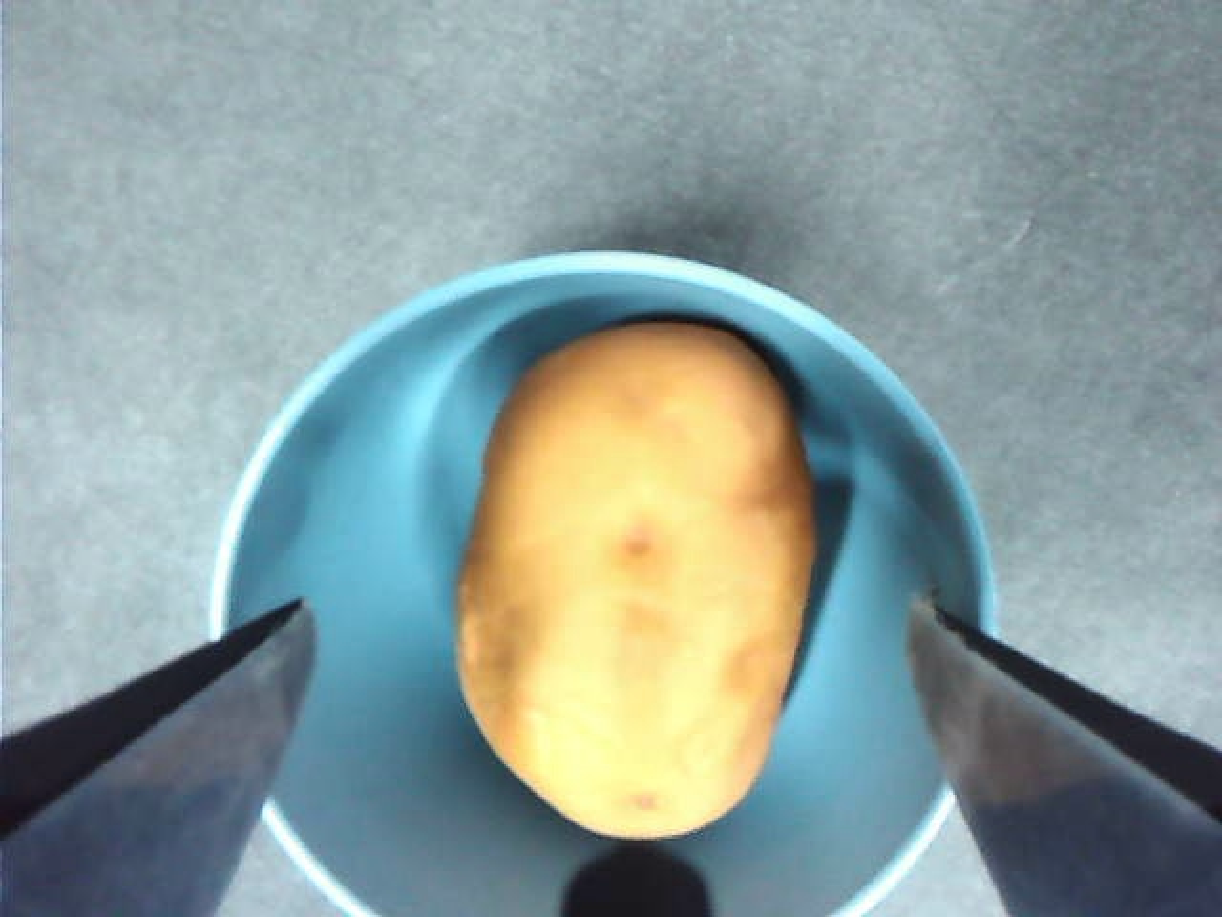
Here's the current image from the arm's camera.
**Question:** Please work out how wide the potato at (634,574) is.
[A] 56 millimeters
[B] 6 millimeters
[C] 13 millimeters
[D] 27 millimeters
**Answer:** [A]

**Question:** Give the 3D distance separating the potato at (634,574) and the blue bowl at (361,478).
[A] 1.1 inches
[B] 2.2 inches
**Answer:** [B]

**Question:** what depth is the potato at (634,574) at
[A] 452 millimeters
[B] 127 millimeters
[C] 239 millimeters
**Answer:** [B]

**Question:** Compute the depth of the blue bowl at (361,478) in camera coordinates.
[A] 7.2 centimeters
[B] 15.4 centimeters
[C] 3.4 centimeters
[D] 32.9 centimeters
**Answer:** [B]

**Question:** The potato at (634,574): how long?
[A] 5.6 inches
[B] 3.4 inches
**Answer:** [B]

